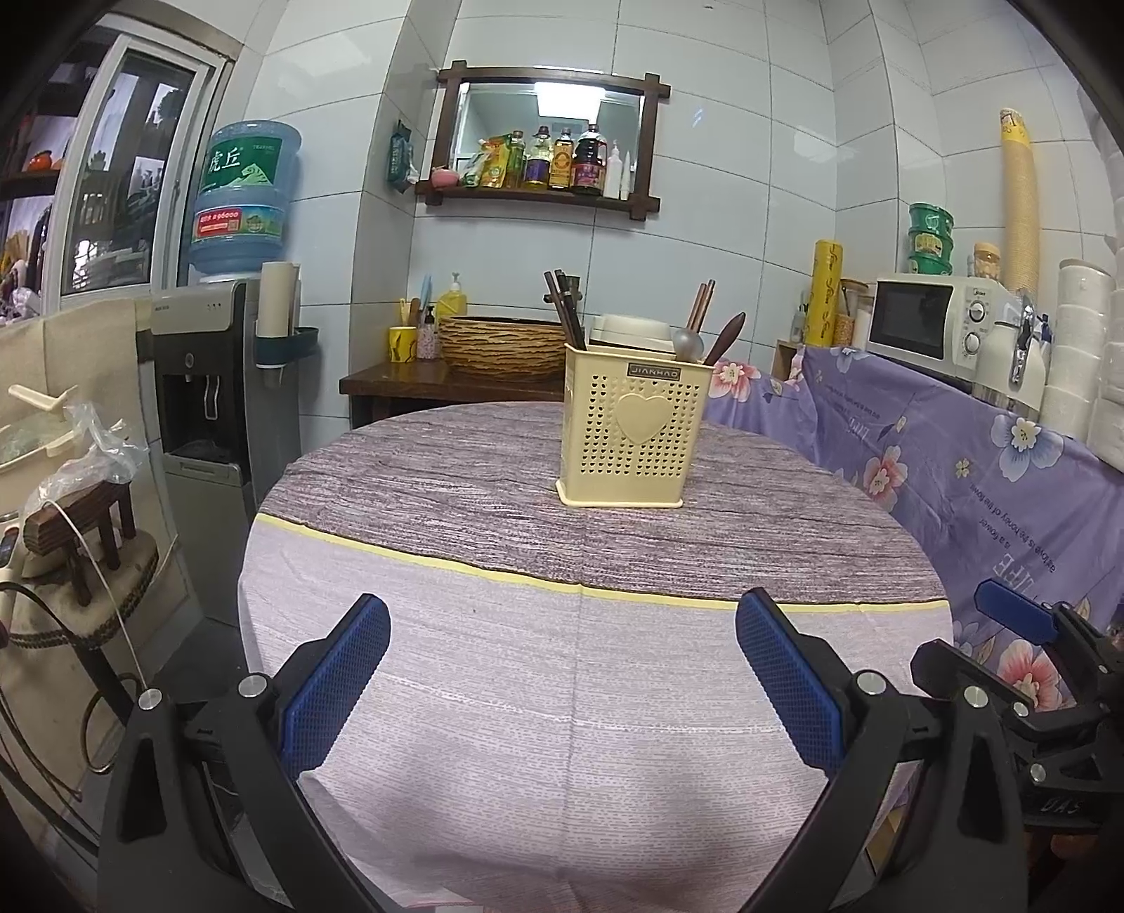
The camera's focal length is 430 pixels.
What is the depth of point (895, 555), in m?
0.38
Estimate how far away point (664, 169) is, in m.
1.14
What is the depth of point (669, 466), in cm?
43.6
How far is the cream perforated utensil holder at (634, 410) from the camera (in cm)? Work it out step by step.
True size ≈ 13.6 cm
Opposite edges: (563, 424), (697, 434)
Size in pixels = √((697 − 563)² + (434 − 424)²) = 134 px
Distance = focal length × true size / size in pixels = 430 × 13.6 / 134 = 43.6 cm
